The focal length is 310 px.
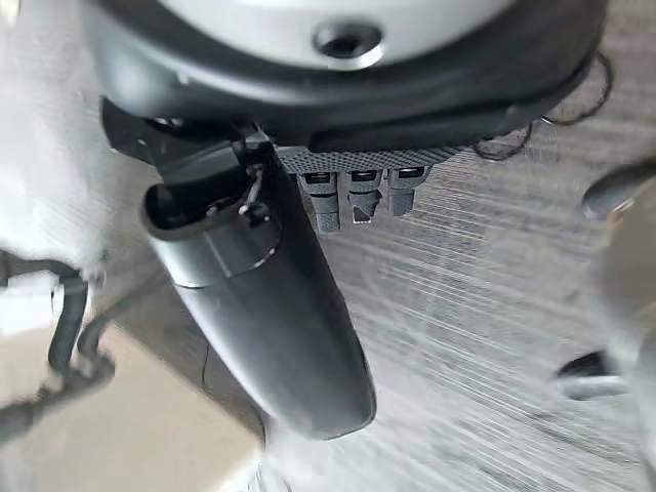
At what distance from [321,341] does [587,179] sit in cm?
57.8

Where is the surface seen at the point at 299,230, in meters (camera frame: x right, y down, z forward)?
(-0.007, -0.007, 0.079)

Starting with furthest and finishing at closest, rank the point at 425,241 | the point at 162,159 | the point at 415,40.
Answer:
1. the point at 425,241
2. the point at 162,159
3. the point at 415,40

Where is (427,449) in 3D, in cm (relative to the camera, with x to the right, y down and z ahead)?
(24.5, 45.7, 73.6)

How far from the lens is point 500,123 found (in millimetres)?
59

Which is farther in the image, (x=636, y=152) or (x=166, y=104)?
(x=636, y=152)

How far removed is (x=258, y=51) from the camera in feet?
0.147

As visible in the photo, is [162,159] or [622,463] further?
[622,463]

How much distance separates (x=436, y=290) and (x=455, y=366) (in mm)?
169

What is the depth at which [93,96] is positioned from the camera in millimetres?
1063

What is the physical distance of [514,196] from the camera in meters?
0.531

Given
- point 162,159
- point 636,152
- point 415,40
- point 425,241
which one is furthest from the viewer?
point 425,241

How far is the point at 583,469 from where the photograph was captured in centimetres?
56.4

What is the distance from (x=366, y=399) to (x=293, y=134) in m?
0.094

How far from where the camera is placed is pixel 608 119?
0.445 metres

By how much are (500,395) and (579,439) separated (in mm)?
141

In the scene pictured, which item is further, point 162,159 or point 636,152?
point 636,152

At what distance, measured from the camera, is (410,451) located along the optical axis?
0.763 metres

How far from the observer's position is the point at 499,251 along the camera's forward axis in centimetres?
56.2

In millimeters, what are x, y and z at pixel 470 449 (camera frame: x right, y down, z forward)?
(320, 420, 677)

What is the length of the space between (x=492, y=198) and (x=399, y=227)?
180 mm

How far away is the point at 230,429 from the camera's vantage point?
1.010m

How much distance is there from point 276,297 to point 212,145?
0.038 meters
